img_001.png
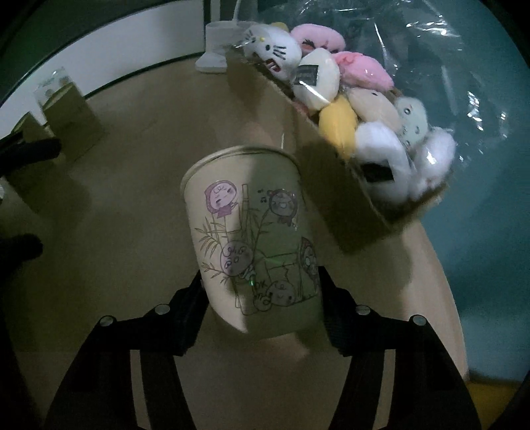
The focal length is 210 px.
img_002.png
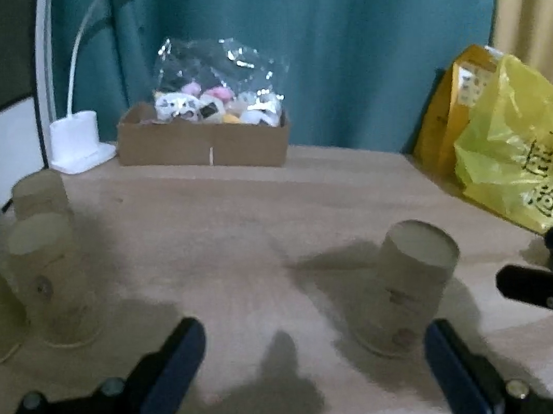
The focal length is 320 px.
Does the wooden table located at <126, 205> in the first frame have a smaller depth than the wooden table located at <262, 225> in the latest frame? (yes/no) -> Yes
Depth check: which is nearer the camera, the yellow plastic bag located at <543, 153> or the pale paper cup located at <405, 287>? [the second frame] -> The pale paper cup
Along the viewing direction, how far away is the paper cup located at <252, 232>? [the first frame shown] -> 80 mm
